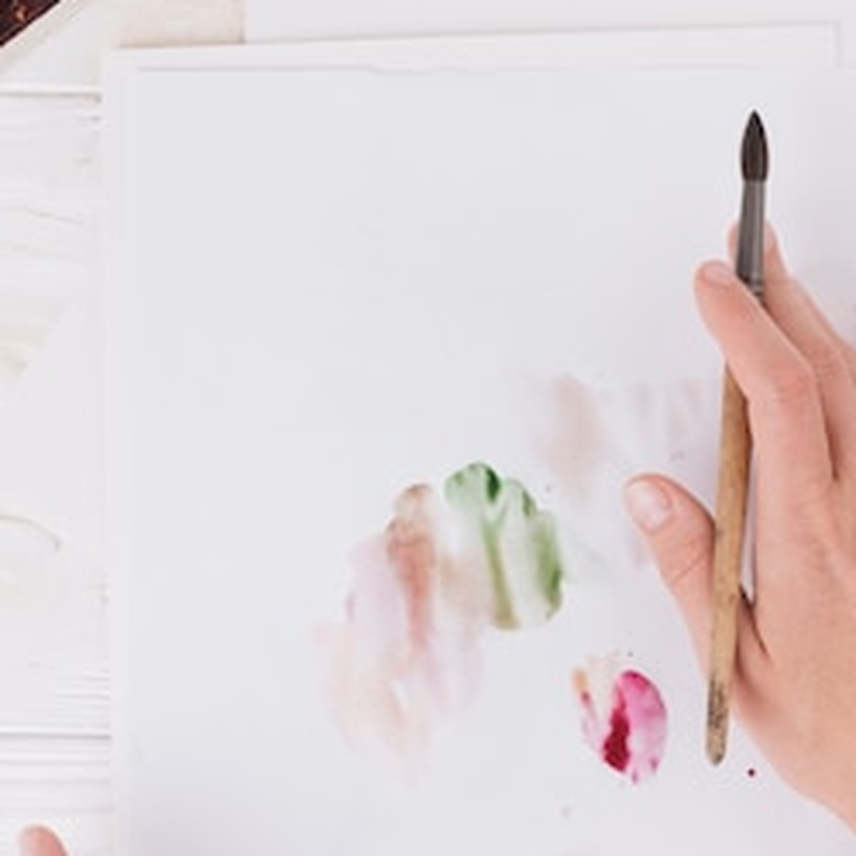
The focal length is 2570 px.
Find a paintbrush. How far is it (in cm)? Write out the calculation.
Location: (733, 438)
Opposite edges: (713, 761), (754, 115)
Size in pixels = √((754 - 713)² + (761 - 115)²) = 647 px
Real size ≈ 16.9 cm
Distance = focal length · real size / size in pixels = 2570 · 16.9 / 647 = 67.1 cm
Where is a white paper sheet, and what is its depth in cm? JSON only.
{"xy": [252, 562], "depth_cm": 70.2}
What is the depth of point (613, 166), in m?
0.712
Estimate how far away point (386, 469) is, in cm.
70.4
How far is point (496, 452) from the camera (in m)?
0.705
